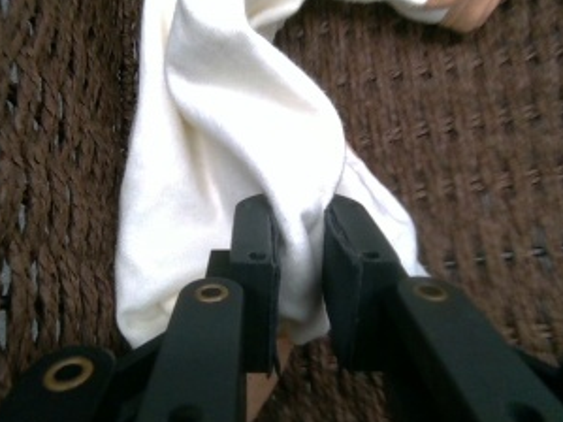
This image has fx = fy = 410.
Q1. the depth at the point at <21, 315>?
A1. Approx. 3.5 inches

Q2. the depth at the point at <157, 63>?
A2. Approx. 5.1 inches

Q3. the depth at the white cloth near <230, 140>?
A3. Approx. 4.3 inches

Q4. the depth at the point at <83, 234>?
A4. Approx. 4.7 inches

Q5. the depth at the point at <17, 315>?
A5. Approx. 3.5 inches

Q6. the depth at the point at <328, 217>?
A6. Approx. 3.8 inches

